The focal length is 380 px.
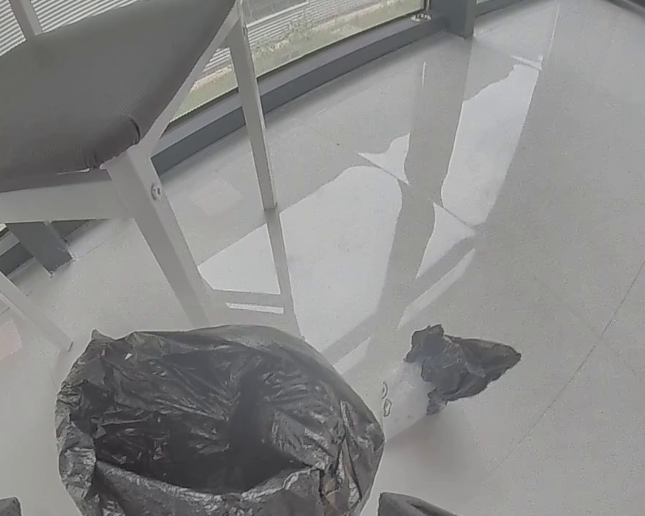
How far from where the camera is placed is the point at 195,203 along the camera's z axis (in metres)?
0.812

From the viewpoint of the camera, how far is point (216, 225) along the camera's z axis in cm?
76.8

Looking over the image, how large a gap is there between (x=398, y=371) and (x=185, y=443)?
299mm

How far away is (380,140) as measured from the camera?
92.5 cm

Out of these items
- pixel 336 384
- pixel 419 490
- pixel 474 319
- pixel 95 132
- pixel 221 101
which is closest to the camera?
pixel 95 132

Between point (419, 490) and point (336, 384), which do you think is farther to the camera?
point (419, 490)

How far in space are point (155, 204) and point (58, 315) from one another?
1.793ft

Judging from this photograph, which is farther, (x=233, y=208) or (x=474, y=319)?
(x=233, y=208)

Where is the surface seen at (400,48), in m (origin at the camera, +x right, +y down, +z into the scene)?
(0.286, -0.686, 1.240)

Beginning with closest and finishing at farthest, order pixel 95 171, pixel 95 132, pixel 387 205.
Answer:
pixel 95 132, pixel 95 171, pixel 387 205

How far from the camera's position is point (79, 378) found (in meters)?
0.277

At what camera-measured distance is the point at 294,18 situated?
1000 mm

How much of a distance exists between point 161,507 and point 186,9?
1.618 ft

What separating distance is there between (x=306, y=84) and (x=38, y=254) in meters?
0.825

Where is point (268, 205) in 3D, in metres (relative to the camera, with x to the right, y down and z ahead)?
(-0.109, -0.109, 0.792)

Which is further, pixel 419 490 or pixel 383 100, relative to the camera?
pixel 383 100

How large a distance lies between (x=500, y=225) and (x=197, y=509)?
2.399ft

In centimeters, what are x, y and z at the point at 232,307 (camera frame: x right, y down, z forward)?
(-15.5, 8.4, 64.5)

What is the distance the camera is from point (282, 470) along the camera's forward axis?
258mm

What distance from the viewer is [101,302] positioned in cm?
64.9

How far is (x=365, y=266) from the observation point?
0.695 meters

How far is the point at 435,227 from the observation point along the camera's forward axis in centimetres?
75.0

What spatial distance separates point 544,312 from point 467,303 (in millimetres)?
141
